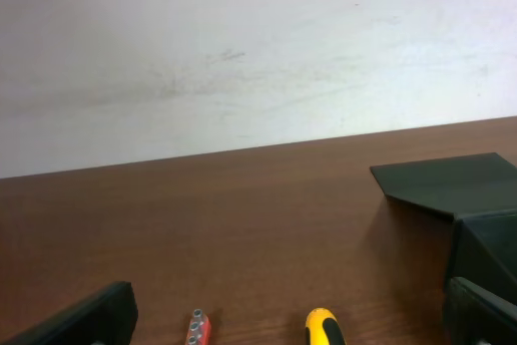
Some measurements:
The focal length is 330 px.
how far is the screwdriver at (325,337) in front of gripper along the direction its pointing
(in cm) 9.3 cm
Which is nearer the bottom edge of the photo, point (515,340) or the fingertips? point (515,340)
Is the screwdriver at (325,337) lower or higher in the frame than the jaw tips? lower
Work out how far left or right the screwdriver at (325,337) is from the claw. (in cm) right by 2.5 cm
